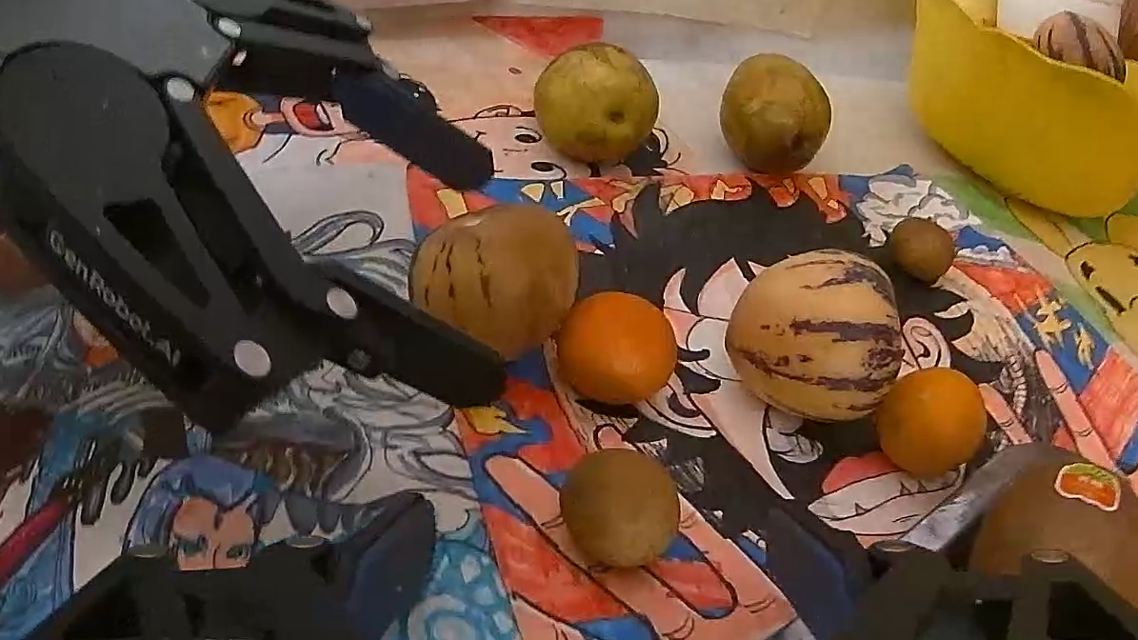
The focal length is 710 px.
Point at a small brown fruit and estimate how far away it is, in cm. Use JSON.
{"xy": [1071, 39], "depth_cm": 26.9}
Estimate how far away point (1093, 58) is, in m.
0.265
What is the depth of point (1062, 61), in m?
0.276
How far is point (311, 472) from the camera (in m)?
0.163
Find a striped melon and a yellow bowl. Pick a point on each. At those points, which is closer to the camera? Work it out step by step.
Striped melon: pixel (812, 335), depth ~ 18.3 cm
Yellow bowl: pixel (1067, 138), depth ~ 30.7 cm
Comparison: 18.3 < 30.7
Closer to the camera: striped melon
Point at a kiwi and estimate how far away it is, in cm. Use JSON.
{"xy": [1077, 508], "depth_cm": 13.6}
